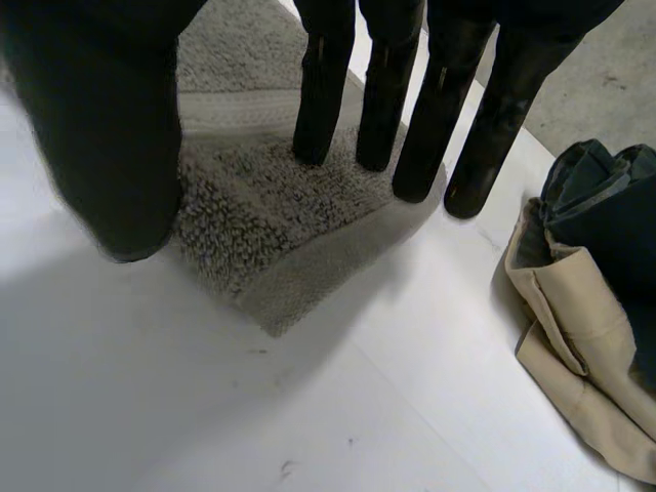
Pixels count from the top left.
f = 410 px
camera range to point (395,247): 20.3 centimeters.
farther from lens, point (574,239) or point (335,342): Point (574,239).
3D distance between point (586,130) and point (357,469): 58.7 centimeters.
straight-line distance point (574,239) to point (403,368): 12.8 centimeters.
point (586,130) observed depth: 54.2 centimeters.
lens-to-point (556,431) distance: 18.6 centimeters.
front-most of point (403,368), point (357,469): Point (357,469).
